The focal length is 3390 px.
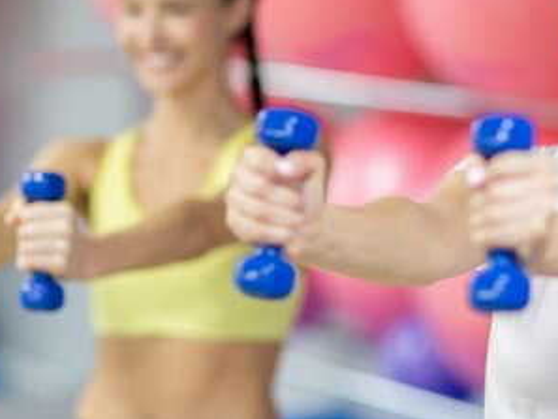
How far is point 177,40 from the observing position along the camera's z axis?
4.12 metres

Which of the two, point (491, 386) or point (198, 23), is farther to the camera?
point (198, 23)

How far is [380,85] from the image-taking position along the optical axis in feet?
19.8

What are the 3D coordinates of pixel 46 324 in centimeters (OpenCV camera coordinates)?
(-69, 34, 998)

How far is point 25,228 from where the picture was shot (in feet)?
10.1

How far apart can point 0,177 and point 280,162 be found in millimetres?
8147

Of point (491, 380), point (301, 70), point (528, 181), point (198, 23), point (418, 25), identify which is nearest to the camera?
point (528, 181)

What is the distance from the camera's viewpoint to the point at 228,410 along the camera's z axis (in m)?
4.18

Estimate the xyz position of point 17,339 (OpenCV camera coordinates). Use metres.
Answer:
(-0.80, 0.40, 10.41)

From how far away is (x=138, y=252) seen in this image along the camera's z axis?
353 cm

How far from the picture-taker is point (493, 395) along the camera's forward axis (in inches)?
119

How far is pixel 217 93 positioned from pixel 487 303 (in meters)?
2.03

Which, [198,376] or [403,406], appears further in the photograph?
[403,406]

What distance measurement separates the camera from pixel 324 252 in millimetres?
2596

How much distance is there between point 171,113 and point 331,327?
3455mm

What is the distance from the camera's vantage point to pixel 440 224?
2.83m

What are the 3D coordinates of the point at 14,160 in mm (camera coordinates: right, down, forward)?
(-807, -149, 10334)

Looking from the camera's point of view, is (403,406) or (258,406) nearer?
(258,406)

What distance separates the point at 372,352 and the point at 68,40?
2.41 meters

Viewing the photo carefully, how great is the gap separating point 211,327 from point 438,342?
1.43m

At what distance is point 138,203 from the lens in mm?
4169

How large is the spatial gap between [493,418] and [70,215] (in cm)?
42

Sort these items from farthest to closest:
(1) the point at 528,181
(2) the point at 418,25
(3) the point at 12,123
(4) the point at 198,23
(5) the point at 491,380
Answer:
(3) the point at 12,123
(2) the point at 418,25
(4) the point at 198,23
(5) the point at 491,380
(1) the point at 528,181
